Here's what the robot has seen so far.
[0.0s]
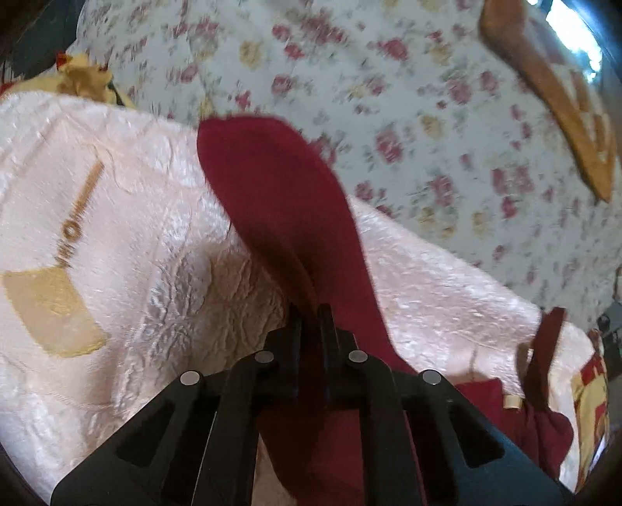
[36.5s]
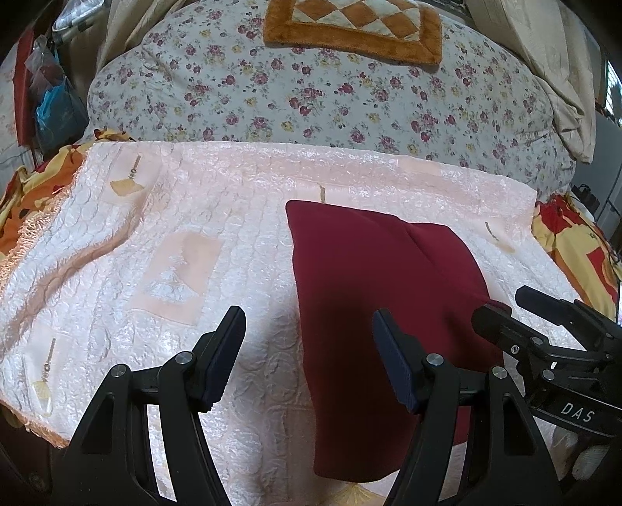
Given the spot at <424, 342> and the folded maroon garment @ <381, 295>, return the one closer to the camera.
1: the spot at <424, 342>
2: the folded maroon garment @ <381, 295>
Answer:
1
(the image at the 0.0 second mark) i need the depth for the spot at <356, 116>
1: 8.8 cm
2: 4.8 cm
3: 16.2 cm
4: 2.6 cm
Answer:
3
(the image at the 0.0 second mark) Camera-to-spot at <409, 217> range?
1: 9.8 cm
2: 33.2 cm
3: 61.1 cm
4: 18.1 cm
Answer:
4
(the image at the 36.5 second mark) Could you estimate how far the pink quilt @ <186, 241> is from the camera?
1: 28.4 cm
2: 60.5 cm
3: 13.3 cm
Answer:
1
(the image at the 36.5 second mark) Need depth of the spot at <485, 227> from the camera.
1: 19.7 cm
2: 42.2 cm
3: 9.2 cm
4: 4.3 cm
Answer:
2
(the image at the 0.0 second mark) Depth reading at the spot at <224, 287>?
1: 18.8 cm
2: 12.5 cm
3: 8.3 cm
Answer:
2
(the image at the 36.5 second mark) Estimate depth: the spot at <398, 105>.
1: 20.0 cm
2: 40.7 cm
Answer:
2
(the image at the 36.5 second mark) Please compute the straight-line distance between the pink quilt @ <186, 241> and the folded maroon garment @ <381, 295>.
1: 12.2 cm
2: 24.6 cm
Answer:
2
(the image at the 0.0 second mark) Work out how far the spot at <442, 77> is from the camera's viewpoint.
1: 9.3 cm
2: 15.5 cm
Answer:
2
